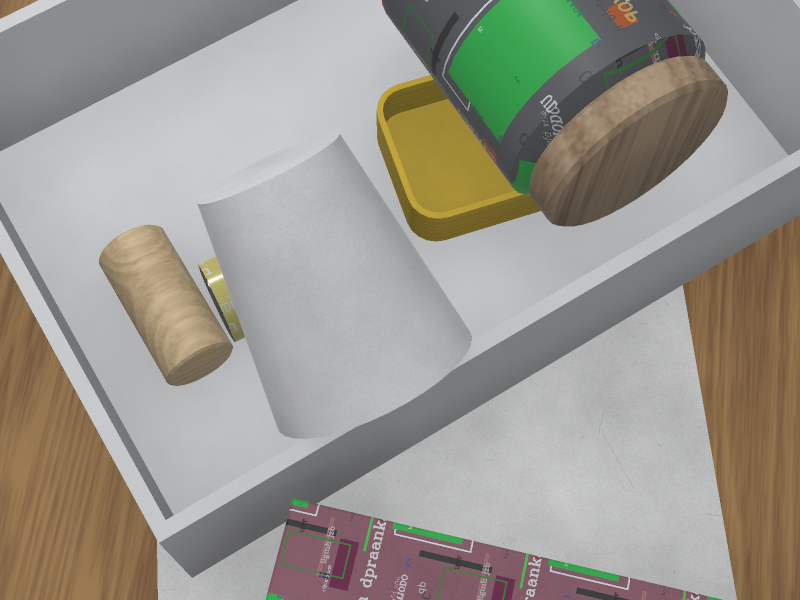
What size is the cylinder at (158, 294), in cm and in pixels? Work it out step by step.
Real span ≈ 6.3 cm
Edges: (122, 233), (206, 375)
Apparent span = √((206 - 122)² + (375 - 233)²) = 165 px
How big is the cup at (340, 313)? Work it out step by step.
Real span ≈ 9.6 cm
Edges: (263, 158), (389, 411)
Apparent span = √((389 - 263)² + (411 - 158)²) = 283 px
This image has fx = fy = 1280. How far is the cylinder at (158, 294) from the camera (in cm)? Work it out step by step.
Distance = focal length · real span / apparent span = 1280 · 6.3 / 165 = 48.9 cm
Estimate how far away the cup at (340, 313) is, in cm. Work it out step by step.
Distance = focal length · real span / apparent span = 1280 · 9.6 / 283 = 43.4 cm
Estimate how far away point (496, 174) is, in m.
0.524
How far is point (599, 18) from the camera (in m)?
0.430
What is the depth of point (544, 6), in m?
0.434
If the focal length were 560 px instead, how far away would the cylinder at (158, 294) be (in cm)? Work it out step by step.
Distance = focal length · real span / apparent span = 560 · 6.3 / 165 = 21.4 cm
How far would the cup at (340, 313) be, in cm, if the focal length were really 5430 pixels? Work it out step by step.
Distance = focal length · real span / apparent span = 5430 · 9.6 / 283 = 184.2 cm
